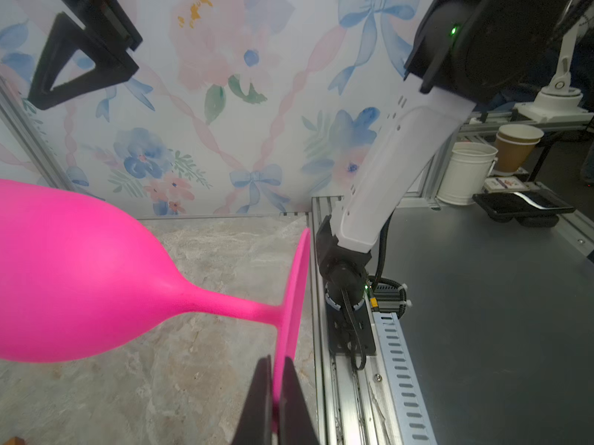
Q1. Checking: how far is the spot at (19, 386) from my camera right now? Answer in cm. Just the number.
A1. 35.1

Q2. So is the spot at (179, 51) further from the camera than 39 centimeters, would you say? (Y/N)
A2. Y.

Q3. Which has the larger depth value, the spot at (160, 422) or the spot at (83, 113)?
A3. spot at (83, 113)

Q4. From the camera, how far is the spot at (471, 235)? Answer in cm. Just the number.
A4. 57.3

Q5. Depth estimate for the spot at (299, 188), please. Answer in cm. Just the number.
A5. 68.9

